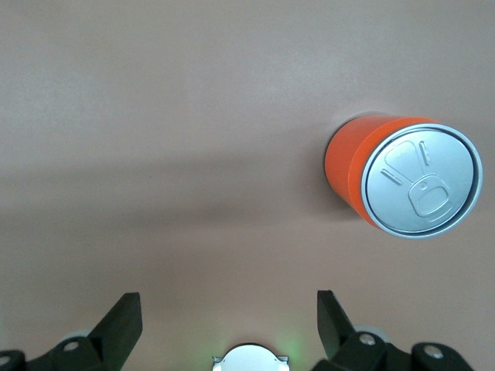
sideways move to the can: Right 23 cm
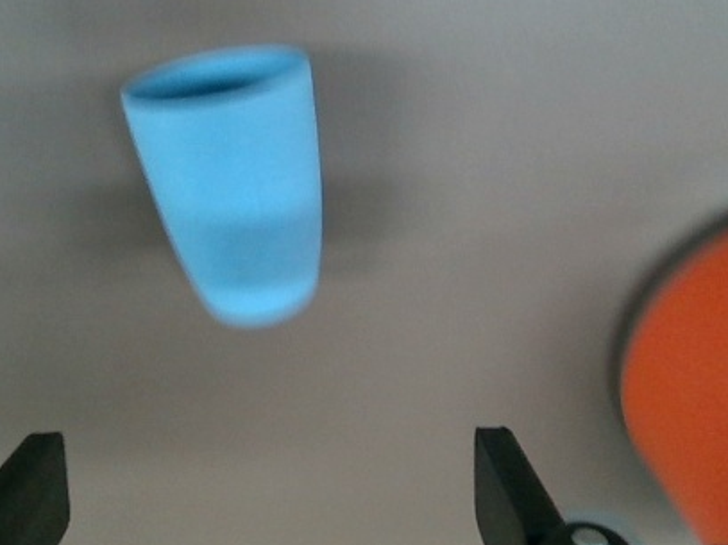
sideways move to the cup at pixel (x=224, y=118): Left 2 cm
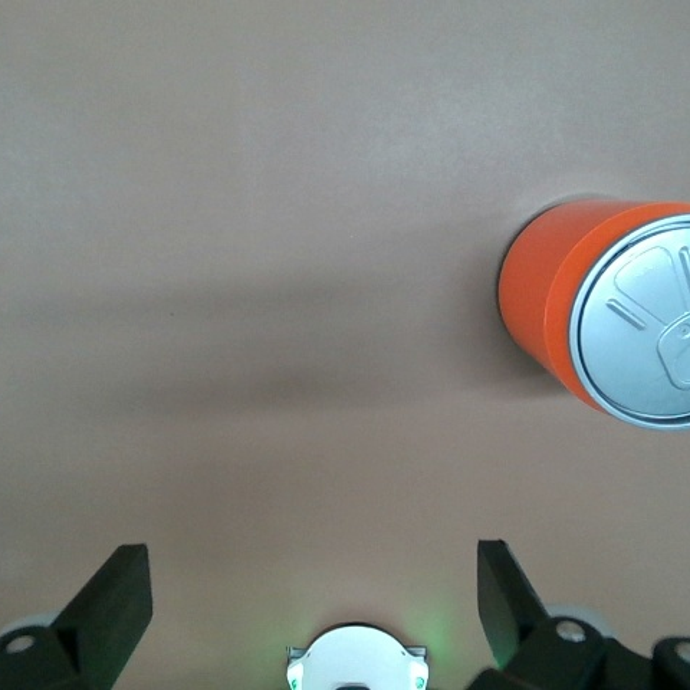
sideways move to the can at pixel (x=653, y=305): Right 23 cm
